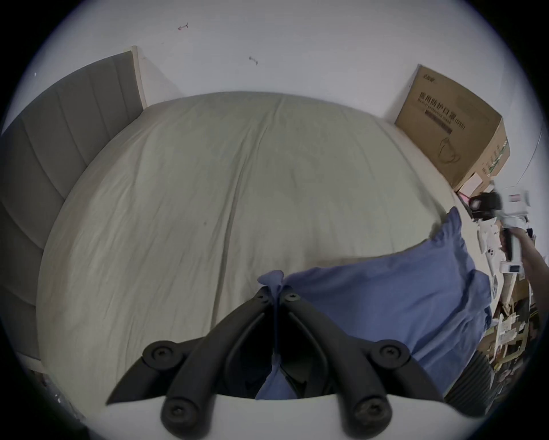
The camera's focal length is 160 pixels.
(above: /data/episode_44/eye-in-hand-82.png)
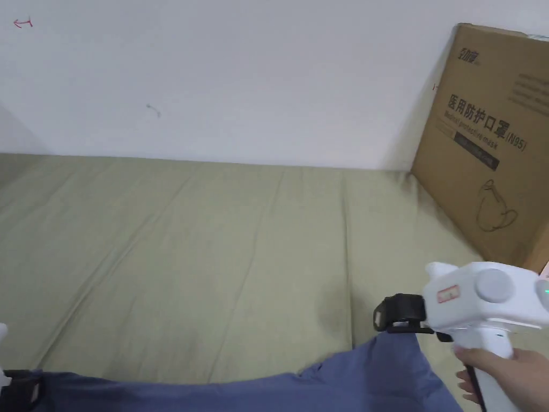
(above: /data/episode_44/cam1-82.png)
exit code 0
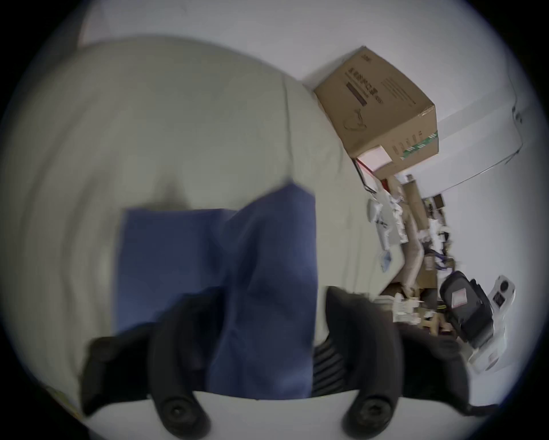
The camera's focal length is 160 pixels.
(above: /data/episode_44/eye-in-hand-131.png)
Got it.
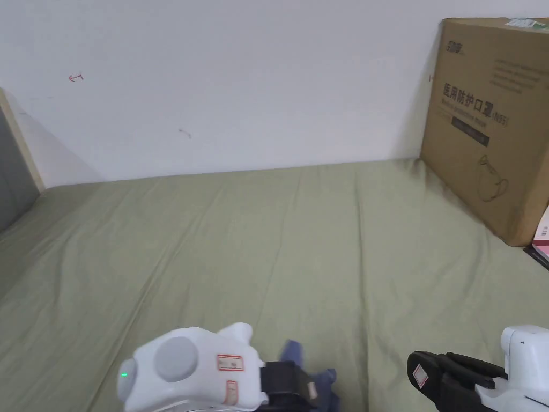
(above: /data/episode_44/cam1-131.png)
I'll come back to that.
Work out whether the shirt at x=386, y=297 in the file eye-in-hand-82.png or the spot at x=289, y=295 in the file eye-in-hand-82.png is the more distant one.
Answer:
the shirt at x=386, y=297 in the file eye-in-hand-82.png
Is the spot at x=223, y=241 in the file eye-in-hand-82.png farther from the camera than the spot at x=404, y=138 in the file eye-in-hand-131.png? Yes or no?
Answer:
no
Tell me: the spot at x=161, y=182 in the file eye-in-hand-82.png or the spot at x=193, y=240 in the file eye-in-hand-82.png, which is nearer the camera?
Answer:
the spot at x=193, y=240 in the file eye-in-hand-82.png
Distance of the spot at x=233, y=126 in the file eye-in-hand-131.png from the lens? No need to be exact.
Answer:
295 millimeters
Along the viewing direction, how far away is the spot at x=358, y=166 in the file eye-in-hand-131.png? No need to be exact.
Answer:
681 millimeters
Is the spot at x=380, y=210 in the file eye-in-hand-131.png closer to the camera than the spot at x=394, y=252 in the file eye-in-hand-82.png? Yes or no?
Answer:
no
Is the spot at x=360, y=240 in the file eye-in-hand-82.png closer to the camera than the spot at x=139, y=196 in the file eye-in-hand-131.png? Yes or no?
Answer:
no
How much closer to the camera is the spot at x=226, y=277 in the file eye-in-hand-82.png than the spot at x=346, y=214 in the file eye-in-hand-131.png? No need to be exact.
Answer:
278 millimeters
